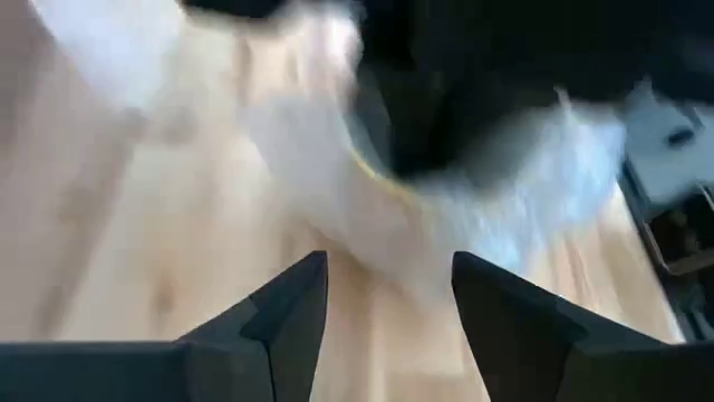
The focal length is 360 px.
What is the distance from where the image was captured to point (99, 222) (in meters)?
0.21

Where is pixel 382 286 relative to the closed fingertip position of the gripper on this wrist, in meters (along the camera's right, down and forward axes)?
(0.002, 0.024, 0.088)

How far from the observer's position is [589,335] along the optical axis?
5.9 cm

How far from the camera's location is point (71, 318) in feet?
0.59

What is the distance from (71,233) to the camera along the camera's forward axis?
0.20m

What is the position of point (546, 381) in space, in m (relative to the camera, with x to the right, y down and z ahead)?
(0.032, 0.030, 0.062)

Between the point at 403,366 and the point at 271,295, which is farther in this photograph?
the point at 403,366

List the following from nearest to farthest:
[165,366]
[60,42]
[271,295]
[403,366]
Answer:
[165,366] → [271,295] → [403,366] → [60,42]

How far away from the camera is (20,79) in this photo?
0.24 meters

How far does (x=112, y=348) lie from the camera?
0.03 metres

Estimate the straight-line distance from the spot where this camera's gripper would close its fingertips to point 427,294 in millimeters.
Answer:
97

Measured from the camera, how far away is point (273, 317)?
0.212 feet

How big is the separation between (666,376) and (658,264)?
0.796ft

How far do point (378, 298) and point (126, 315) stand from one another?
13.1 cm

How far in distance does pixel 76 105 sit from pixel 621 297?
14.32 inches

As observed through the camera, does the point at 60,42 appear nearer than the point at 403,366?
No

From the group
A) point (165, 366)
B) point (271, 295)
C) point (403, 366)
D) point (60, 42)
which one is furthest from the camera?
point (60, 42)

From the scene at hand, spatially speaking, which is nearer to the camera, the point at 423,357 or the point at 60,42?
the point at 423,357

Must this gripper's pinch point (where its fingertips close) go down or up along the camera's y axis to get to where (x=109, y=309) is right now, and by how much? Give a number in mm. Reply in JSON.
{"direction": "down", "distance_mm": 34}

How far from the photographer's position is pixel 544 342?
0.06m

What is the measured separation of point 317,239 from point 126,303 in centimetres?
10.5

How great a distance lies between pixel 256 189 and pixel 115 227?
81mm

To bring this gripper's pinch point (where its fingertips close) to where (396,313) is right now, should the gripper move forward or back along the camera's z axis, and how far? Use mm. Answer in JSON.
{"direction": "forward", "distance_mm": 83}

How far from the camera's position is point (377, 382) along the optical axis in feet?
0.58

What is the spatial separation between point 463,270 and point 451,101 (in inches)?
2.66

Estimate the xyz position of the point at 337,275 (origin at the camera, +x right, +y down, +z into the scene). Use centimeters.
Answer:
(-1.2, 3.7, 19.8)

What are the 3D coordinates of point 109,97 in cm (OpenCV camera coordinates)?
(-16.7, -7.3, 23.9)
